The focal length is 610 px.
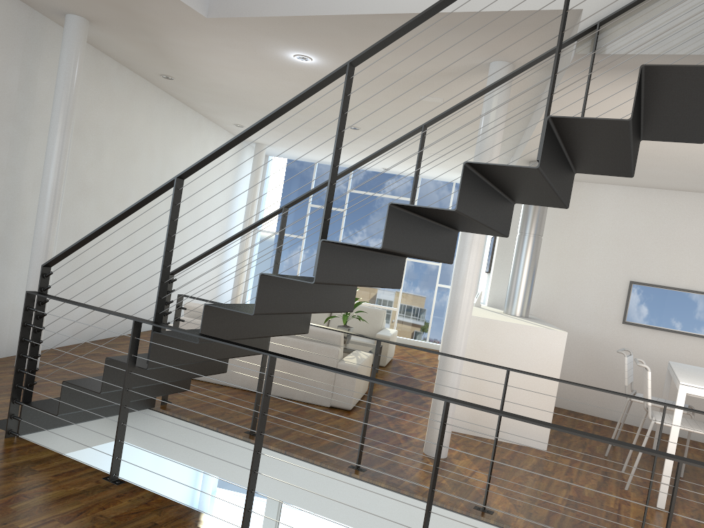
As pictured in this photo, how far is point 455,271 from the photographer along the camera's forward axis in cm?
370

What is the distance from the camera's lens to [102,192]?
520 centimetres

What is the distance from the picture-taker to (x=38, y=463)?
105 inches

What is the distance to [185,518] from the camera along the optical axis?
7.82 feet

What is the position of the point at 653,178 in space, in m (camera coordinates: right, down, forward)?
(2.57, -0.87, 5.20)

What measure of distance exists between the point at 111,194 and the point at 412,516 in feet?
12.6

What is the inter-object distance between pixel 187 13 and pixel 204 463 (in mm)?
2697

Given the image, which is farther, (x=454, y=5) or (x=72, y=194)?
(x=72, y=194)

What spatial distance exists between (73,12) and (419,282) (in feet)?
19.2

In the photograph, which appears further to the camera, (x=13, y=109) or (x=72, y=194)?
(x=72, y=194)

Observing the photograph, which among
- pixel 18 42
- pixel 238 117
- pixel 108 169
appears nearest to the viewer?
pixel 18 42

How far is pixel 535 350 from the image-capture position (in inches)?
168

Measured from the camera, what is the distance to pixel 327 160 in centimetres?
861

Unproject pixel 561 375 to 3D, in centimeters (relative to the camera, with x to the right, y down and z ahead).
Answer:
(204, 93, 594)

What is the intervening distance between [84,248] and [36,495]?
310cm

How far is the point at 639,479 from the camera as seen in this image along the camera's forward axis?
3944 millimetres

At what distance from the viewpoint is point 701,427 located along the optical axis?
3.66 m

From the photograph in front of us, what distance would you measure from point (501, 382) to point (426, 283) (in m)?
4.55

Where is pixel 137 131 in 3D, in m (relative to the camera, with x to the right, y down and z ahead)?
(-1.96, -1.36, 5.57)

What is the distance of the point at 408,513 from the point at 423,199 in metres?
6.26

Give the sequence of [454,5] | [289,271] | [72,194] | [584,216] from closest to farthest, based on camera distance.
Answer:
[454,5] → [72,194] → [584,216] → [289,271]

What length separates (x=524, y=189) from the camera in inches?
95.1
